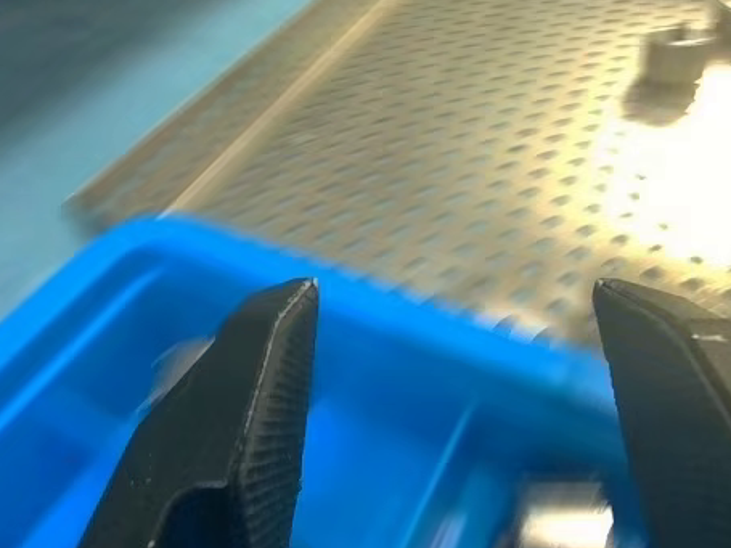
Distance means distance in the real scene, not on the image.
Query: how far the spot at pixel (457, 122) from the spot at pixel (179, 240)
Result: around 17.6 cm
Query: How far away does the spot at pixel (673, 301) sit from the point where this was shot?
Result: around 8.9 cm
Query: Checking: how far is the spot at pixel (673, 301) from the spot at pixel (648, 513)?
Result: around 2.9 cm
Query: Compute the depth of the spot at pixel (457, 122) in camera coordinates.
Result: around 32.5 cm
